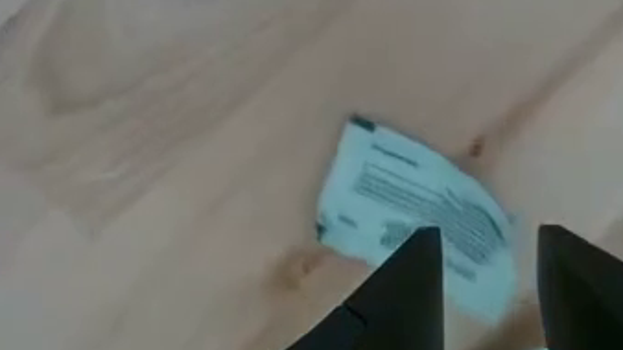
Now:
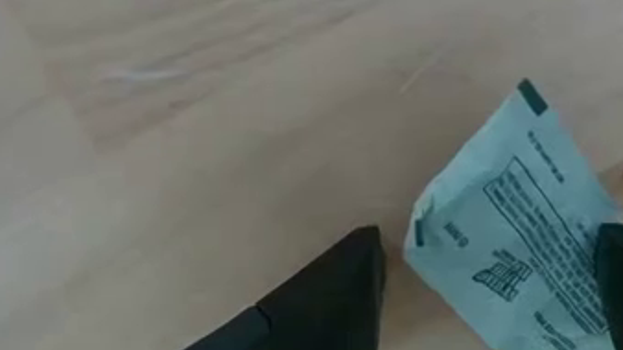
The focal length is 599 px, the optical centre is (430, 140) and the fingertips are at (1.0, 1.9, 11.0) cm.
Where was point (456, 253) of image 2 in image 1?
[354, 231]
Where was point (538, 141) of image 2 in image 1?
[384, 148]
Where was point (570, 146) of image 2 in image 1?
[417, 145]
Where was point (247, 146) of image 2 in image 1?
[198, 202]
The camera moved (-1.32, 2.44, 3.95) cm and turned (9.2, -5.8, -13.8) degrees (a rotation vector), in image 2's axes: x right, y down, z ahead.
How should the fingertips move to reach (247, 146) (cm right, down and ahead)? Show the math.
Same point in image 1: (198, 202)
Lens distortion: small
Corrected for the turn = (198, 202) rotated by (-9.2, 5.8, 13.8) degrees = (241, 247)
Parallax in y = 247 - 146 = 101 px
Pixels from centre = 247 - 140 = 107 px
Depth = (focal length · move down - pixels from centre · move ahead) / parallax = (599 · 2.44 - 107 · 3.95) / 101 = (1461.56 - 422.65) / 101 = 1038.91 / 101 = 10.3 cm
Right of the camera = (x - centre x) · depth / focal length = (247 - 430) · 10.3 / 599 = -3.1 cm
Down from the camera = (y - centre y) · depth / focal length = (146 - 140) · 10.3 / 599 = 0.1 cm
From the fingertips = (right, down, depth) - fingertips = (-3.1, 0.1, 10.3) - (1.0, 1.9, 11.0) = (-4.1, -1.8, -0.7) cm
Would closing now pinch that exact spot? no
